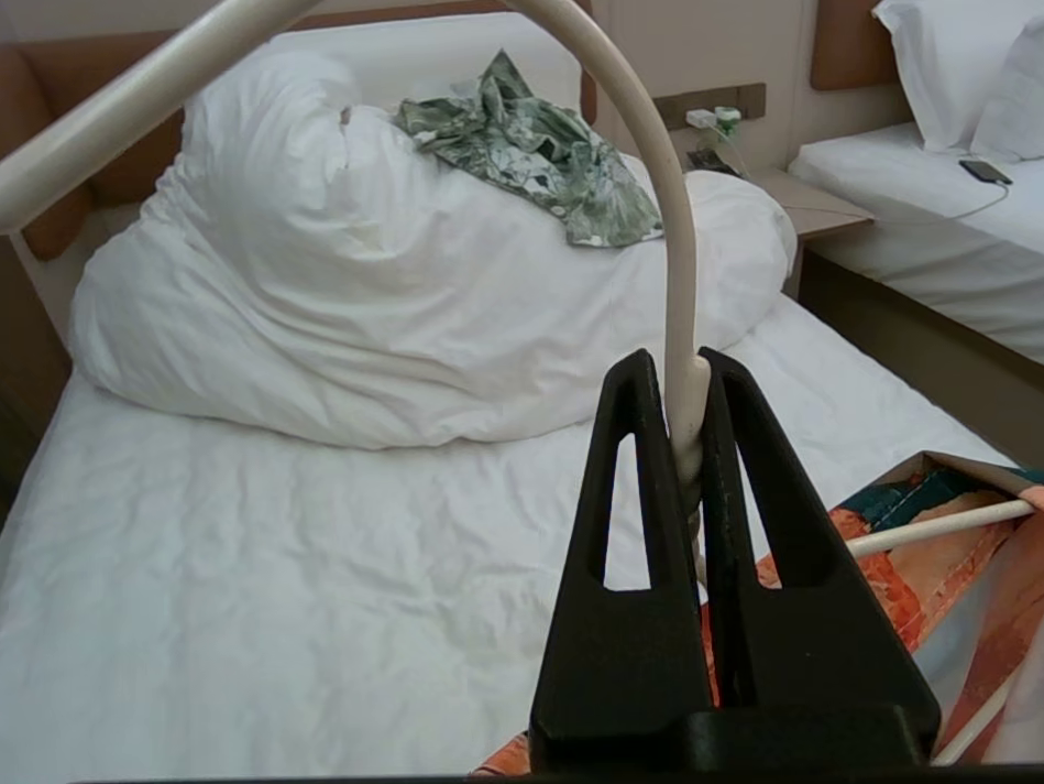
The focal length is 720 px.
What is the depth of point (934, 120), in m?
1.86
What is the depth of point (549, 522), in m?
0.83
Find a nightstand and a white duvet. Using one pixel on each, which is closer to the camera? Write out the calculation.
Nightstand: pixel (824, 216), depth ≈ 175.1 cm
White duvet: pixel (344, 301), depth ≈ 90.1 cm
Compare the depths: 90.1 < 175.1
Closer: white duvet
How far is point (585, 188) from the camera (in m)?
0.95
